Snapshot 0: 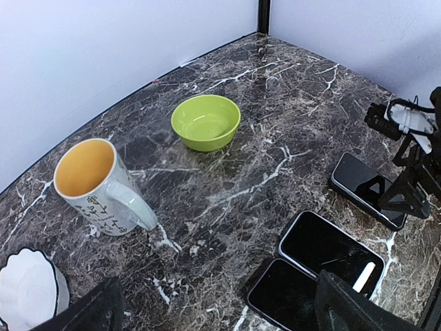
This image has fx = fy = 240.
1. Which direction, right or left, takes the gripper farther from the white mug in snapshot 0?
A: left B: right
B: right
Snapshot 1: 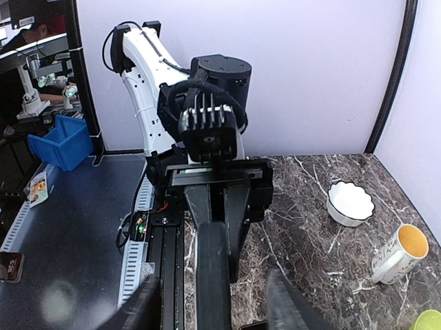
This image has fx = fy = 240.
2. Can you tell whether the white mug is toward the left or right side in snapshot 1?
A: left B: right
B: right
